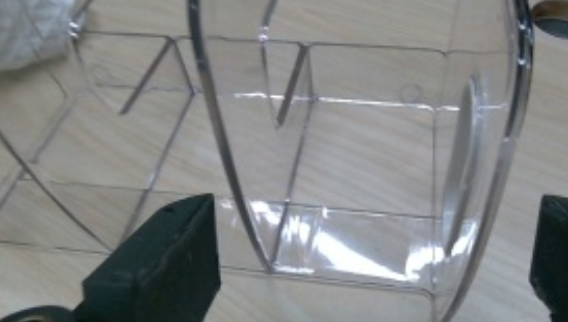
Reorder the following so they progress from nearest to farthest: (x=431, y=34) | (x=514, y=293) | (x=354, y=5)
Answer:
1. (x=514, y=293)
2. (x=431, y=34)
3. (x=354, y=5)

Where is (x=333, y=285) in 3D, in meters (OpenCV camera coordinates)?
(0.024, 0.059, 0.209)

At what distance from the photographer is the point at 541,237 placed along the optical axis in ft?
0.279

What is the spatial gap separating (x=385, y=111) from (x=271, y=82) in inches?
3.11

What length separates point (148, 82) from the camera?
319 millimetres

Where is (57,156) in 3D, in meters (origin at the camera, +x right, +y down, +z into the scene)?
(-0.133, -0.002, 0.286)

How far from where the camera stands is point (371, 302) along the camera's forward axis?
0.661 ft

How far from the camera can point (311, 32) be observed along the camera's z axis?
334mm

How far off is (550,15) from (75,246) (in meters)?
0.359

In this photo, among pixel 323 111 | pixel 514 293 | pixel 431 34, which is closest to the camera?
pixel 514 293

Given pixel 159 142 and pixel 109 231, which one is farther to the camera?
pixel 159 142

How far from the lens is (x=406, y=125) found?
0.266 metres

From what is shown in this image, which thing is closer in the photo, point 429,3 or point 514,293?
point 514,293

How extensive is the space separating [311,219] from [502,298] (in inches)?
3.94

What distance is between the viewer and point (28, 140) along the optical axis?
29.8cm

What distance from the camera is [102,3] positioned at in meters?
0.388

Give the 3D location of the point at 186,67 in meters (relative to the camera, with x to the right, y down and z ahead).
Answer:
(-0.066, -0.064, 0.325)

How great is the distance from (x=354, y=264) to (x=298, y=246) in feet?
0.098

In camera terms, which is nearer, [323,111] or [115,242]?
[115,242]

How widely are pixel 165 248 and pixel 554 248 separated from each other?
0.235 feet

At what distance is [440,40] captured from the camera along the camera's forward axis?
313mm

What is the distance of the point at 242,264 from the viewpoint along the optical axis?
0.731 feet

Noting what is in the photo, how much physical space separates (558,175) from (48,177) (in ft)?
0.941
